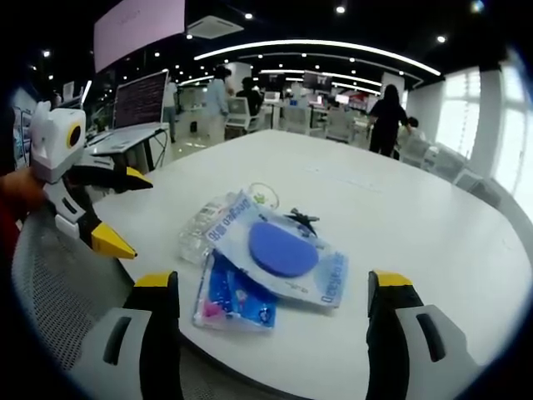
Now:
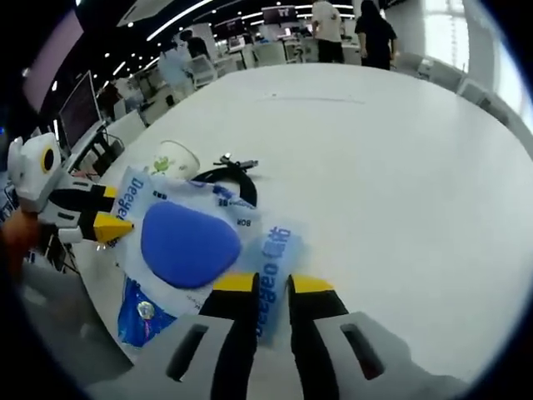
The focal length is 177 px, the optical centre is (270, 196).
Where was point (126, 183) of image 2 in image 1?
[238, 200]
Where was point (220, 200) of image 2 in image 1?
[302, 233]
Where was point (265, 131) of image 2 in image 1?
[315, 198]
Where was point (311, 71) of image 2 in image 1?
[340, 152]
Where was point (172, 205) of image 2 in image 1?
[273, 226]
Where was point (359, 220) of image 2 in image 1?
[371, 259]
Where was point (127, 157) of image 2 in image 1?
[178, 170]
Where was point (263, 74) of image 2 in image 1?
[302, 142]
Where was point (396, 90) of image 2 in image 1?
[402, 182]
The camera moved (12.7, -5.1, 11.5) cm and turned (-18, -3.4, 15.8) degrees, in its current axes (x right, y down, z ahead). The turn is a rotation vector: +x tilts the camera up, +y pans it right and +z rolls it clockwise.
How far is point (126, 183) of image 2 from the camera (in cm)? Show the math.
Same point in image 1: (238, 200)
Lens distortion: too large to triangulate
Estimated depth ~ 15.7 cm
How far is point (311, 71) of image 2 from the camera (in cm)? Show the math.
Same point in image 1: (340, 152)
Lens distortion: too large to triangulate
Estimated depth ~ 58.0 cm
